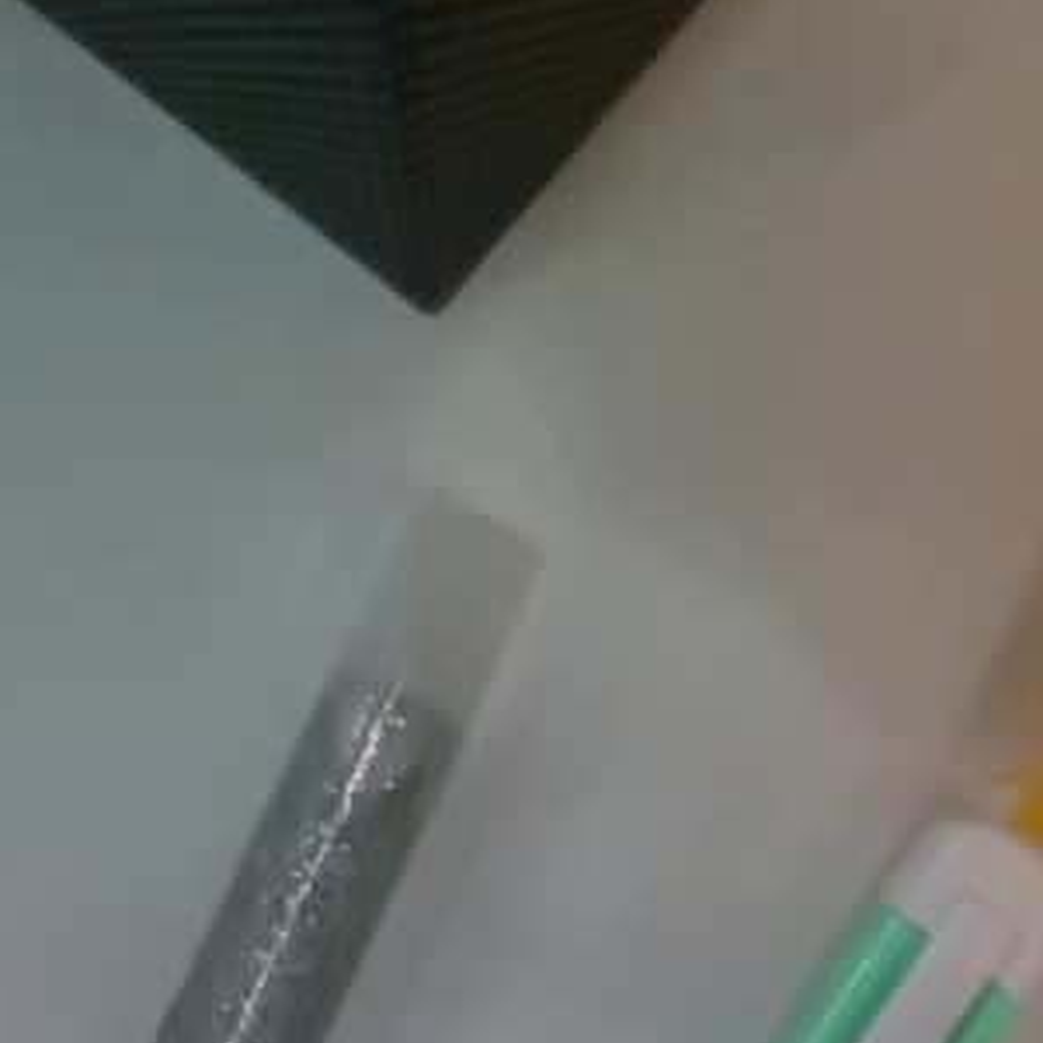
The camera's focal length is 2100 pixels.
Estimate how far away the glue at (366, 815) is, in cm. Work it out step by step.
Real size ~ 1.5 cm
Edge pixels: (283, 778), (419, 840)
Size in the image = sqrt((419 - 283)**2 + (840 - 778)**2) = 149 px
Depth = focal length * real size / size in the image = 2100 * 1.5 / 149 = 21.1 cm
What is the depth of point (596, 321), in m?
0.226
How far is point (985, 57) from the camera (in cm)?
22.8
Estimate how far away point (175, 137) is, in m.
0.236
